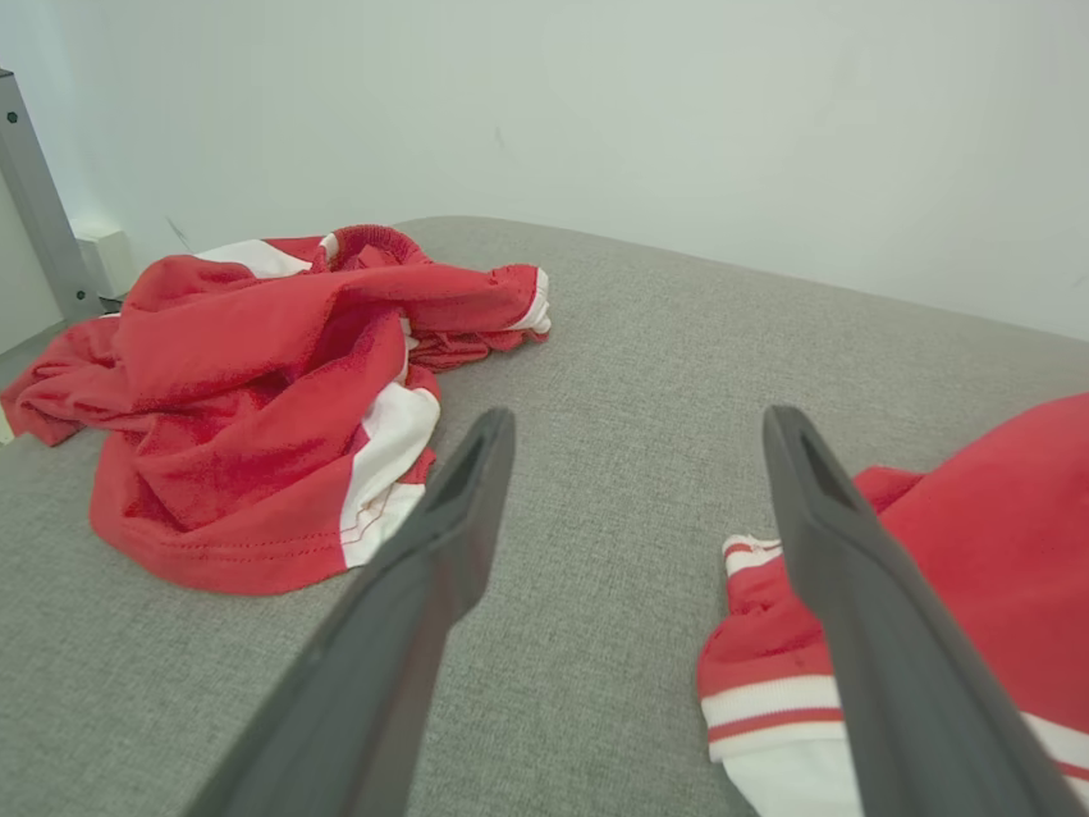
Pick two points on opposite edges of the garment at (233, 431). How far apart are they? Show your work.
Actual span ≈ 16.1 cm
Edge pixels: (103, 538), (439, 264)
Span in pixels = √((439 - 103)² + (538 - 264)²) = 434 px
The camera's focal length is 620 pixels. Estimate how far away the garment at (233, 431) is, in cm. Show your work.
Depth = focal length · actual span / span in pixels = 620 · 16.1 / 434 = 23.0 cm
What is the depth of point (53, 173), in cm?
74.0
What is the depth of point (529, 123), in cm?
61.6
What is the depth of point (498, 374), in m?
0.307
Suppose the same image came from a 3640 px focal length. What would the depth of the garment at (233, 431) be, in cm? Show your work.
Depth = focal length · actual span / span in pixels = 3640 · 16.1 / 434 = 135.0 cm
